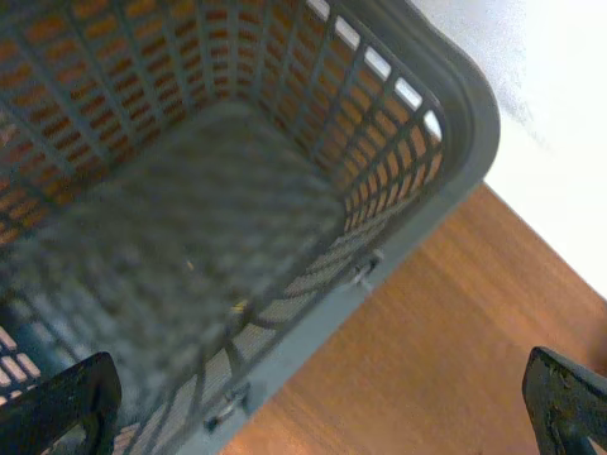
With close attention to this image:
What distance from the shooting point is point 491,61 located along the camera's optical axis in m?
0.46

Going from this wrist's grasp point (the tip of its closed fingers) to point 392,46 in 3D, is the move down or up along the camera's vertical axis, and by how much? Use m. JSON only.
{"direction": "up", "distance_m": 0.169}

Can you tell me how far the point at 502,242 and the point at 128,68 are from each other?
0.51m

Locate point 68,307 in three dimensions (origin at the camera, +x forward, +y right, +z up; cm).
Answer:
(43.7, -24.3, -8.4)

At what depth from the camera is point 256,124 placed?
517mm

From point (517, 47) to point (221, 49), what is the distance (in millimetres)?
313

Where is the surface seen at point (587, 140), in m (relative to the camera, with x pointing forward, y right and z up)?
(0.432, 0.312, 0.095)

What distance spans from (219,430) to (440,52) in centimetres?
27.5

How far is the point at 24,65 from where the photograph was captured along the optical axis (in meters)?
0.30

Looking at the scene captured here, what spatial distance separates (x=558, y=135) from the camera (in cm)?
45.5

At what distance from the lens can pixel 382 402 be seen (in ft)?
1.60

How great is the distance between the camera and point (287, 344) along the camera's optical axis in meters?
0.22

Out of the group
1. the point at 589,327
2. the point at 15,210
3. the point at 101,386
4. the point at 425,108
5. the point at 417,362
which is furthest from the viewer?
the point at 589,327

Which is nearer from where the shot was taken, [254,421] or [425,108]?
[425,108]

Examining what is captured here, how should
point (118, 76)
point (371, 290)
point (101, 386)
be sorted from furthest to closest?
point (118, 76), point (371, 290), point (101, 386)

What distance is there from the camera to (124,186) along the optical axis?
47.5 centimetres

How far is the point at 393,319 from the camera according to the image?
518 mm

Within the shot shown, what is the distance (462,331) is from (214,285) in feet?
1.05

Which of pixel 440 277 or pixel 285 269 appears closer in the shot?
pixel 285 269

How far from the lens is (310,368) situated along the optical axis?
48.7 centimetres

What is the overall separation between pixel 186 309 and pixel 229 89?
26.1cm

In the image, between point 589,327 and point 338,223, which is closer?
point 338,223

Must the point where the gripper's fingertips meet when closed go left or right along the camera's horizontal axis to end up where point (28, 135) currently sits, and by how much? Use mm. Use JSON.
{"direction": "left", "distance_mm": 233}

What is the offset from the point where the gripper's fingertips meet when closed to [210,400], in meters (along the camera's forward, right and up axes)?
(0.114, -0.051, -0.053)

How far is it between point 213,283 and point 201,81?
22.6 cm

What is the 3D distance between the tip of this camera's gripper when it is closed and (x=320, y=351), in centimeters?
41.5

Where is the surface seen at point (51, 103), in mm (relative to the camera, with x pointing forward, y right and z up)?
(343, -205, 101)
